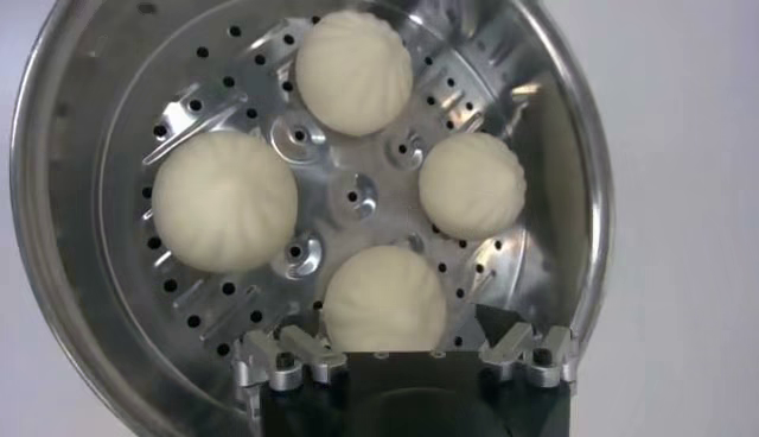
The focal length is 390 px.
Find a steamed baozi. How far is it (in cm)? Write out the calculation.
Pixel: (354, 73)
Edge pixels: (310, 28), (397, 116)
Span in pixels = √((397 - 310)² + (116 - 28)²) = 124 px
Actual span ≈ 7.2 cm
Depth = focal length × actual span / span in pixels = 390 × 7.2 / 124 = 22.6 cm
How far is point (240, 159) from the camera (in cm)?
19.0
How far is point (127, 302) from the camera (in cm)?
19.9
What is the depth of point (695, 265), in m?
0.372
